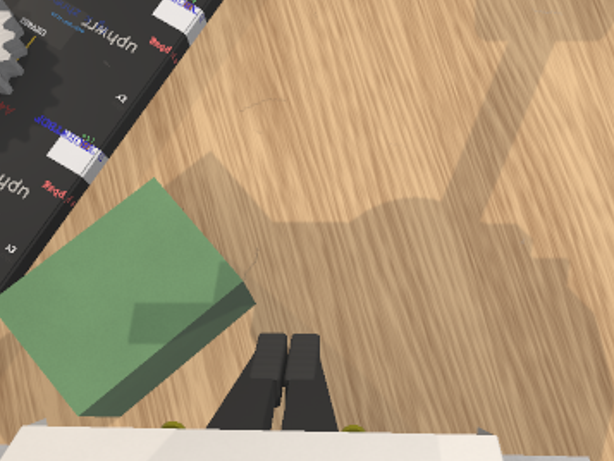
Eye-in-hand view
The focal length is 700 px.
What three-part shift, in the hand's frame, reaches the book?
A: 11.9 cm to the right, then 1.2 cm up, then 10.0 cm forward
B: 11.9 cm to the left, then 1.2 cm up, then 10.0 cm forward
B: 11.9 cm to the left, then 1.2 cm up, then 10.0 cm forward

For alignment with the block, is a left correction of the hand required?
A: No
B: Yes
B: Yes

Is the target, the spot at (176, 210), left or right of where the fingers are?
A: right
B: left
B: left

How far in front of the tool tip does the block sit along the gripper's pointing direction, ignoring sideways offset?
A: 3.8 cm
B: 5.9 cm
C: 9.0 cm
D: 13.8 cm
A: 3.8 cm

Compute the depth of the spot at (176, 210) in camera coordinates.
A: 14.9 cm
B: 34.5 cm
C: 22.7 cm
C: 22.7 cm

